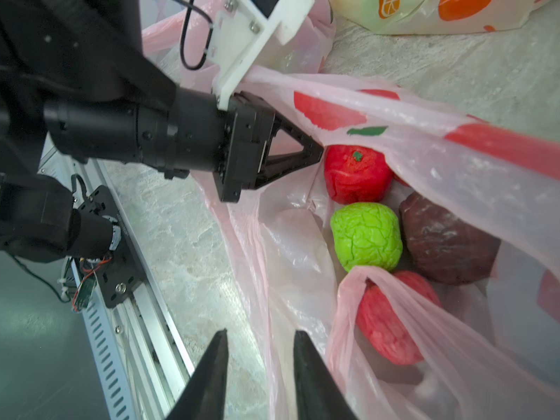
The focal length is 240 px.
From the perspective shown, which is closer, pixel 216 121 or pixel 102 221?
pixel 216 121

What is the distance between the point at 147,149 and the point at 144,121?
0.017 m

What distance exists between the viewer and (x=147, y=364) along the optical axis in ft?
0.953

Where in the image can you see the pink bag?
[489, 181]

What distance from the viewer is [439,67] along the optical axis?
0.958 ft

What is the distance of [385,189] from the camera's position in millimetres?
233

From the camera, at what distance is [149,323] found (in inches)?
12.07

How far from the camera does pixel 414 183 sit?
127mm

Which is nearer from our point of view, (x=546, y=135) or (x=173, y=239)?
(x=546, y=135)

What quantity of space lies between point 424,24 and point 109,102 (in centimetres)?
33.9

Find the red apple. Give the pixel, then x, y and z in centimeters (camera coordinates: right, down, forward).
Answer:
(358,175), at (7.1, -2.9, 22.1)

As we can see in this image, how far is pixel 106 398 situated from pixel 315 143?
38.8 centimetres

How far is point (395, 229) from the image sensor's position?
205 mm

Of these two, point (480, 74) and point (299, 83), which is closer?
point (299, 83)

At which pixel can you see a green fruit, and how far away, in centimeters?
(366,236), 20.2 centimeters

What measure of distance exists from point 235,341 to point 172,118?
22.9 cm

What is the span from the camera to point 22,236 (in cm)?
23.9

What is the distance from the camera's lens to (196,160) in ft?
0.555

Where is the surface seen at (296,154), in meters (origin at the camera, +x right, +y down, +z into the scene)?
(0.015, -0.049, 0.225)

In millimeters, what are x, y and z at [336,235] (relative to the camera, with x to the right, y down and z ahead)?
(52, 22, 222)
